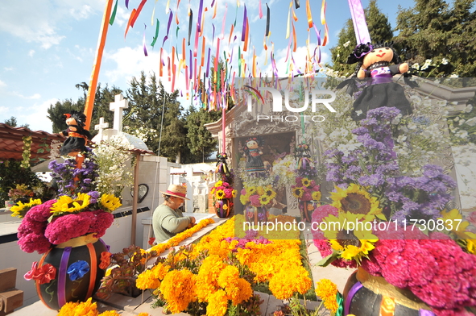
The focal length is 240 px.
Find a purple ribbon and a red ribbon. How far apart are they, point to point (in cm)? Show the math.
Purple ribbon: at (63, 276), depth: about 117.9 cm
Red ribbon: at (41, 273), depth: about 114.6 cm
Offset in the image plane: about 8.7 cm
Depth offset = 117.9 - 114.6 = 3.3 cm
Straight-line distance = sqrt(offset in the image plane^2 + depth offset^2) = sqrt(8.7^2 + 3.3^2) = 9.3 cm
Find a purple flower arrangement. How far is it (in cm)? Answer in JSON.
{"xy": [387, 172], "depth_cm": 76.5}
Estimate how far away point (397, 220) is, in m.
0.73
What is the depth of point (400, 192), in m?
0.74
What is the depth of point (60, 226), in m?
1.16
